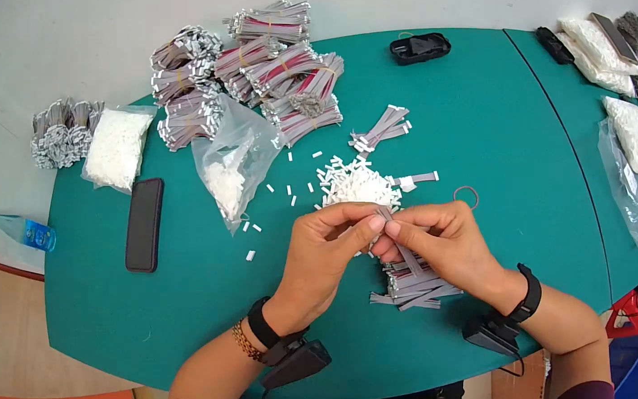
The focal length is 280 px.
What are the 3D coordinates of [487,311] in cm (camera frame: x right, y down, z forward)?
(17.8, 12.2, 23.8)

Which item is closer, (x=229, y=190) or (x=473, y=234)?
(x=473, y=234)

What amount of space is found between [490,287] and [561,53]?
0.597 meters

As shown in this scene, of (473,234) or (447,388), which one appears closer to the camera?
(473,234)

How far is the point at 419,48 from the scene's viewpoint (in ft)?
1.339

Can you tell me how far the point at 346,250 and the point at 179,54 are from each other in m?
0.413

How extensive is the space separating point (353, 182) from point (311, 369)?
0.232 m

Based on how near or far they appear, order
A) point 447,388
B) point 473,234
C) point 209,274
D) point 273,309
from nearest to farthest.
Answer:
point 473,234 < point 273,309 < point 209,274 < point 447,388

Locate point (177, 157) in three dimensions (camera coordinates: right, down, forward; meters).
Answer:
(-0.247, -0.071, 0.432)

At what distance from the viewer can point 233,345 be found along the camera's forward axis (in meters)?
0.247

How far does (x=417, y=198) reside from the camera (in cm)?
35.0

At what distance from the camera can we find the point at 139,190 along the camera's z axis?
424 mm

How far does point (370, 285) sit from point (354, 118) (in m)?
0.237

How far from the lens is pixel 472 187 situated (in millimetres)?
336

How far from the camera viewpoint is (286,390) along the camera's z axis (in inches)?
12.32

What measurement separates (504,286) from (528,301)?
39 millimetres

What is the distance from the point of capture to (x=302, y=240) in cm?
24.9

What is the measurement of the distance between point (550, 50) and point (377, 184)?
0.544 m

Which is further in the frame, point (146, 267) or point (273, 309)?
point (146, 267)

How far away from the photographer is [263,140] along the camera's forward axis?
0.327 metres

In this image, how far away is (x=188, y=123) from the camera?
1.306 feet

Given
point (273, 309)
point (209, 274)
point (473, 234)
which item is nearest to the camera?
point (473, 234)

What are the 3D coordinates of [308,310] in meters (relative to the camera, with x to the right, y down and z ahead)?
(-0.011, 0.100, 0.236)
